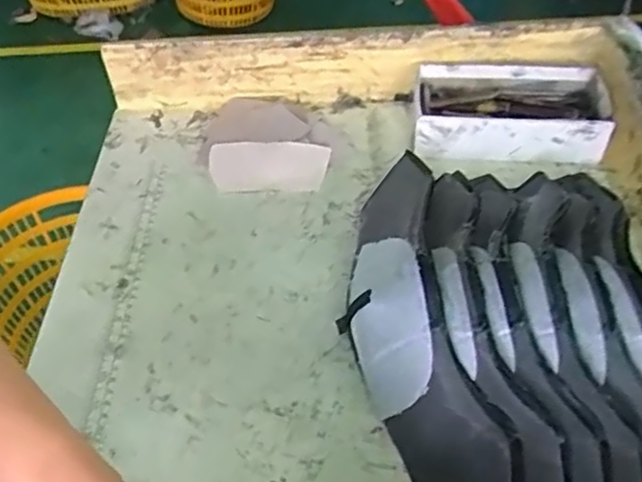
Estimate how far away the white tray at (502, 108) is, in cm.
67.1
